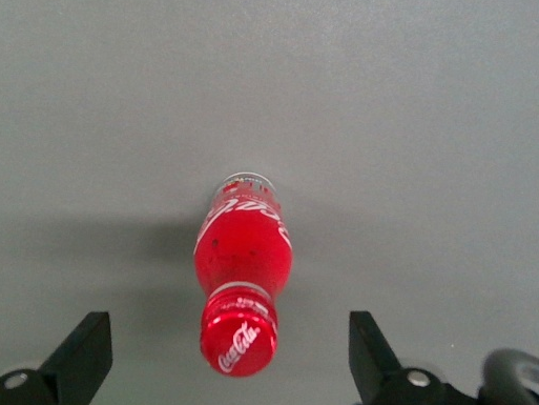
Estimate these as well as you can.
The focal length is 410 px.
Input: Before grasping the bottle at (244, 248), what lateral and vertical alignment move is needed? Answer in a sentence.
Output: For the TCP to aim directly at the bottle at (244, 248), the required in-plane correction is 0.007 metres to the right and 0.022 metres up.
